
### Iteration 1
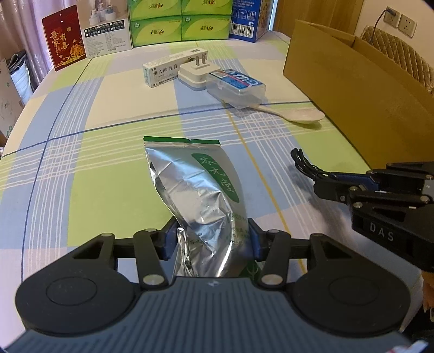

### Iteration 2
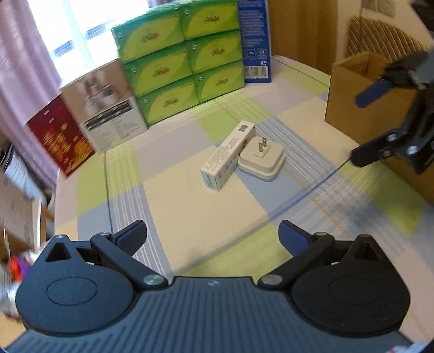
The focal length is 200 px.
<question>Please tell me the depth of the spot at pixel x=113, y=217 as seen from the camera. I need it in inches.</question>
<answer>12 inches.</answer>
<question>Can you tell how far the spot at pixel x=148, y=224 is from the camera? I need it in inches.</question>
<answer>11 inches.</answer>
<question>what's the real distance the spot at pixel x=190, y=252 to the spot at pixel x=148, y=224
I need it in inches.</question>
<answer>3 inches.</answer>
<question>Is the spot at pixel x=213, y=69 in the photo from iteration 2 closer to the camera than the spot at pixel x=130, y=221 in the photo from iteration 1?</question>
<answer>No.</answer>
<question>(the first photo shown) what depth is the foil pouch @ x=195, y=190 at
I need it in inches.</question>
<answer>5 inches.</answer>
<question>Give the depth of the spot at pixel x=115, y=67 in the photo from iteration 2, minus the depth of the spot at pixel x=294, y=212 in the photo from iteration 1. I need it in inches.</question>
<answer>4 inches.</answer>
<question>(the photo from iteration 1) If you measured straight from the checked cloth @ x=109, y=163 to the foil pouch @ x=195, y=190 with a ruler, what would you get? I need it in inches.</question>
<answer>6 inches.</answer>
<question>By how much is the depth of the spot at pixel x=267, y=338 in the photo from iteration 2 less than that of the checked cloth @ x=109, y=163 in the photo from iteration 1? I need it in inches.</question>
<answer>7 inches.</answer>
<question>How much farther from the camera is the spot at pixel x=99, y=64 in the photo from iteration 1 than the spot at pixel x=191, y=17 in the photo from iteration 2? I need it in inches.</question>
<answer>3 inches.</answer>
